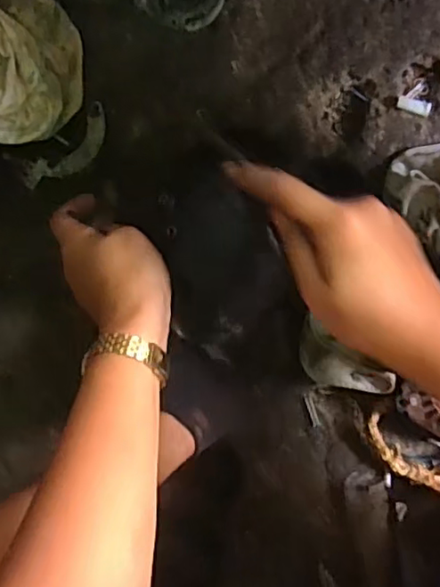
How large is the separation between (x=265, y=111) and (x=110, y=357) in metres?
0.351

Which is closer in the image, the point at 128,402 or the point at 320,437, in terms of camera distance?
the point at 128,402

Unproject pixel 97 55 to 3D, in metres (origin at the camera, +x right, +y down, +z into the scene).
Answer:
(-0.127, -0.246, 0.606)

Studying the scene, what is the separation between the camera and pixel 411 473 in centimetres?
61.9

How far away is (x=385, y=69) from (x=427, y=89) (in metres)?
0.047

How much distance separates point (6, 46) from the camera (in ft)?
1.791

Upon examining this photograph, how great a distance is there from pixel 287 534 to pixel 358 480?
0.098m

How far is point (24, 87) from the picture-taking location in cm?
57.0

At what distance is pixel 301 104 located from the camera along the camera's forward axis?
599 millimetres

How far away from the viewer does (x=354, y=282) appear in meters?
0.319

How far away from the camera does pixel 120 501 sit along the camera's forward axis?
0.313 meters

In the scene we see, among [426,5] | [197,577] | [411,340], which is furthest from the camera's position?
[197,577]

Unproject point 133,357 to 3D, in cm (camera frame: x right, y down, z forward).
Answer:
(-5.1, 3.7, 35.8)

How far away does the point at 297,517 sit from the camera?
0.661 meters

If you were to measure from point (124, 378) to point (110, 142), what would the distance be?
1.135 feet

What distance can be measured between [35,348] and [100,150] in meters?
0.235

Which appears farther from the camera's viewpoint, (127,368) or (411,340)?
(127,368)

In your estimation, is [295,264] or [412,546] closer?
[295,264]

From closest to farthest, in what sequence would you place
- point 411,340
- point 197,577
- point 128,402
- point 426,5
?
point 411,340 → point 128,402 → point 426,5 → point 197,577

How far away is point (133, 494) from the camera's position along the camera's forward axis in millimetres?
319

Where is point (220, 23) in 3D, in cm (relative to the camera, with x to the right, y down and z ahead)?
(0.0, -27.6, 59.4)

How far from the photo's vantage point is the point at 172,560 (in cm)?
61.6

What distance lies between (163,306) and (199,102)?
0.306 meters
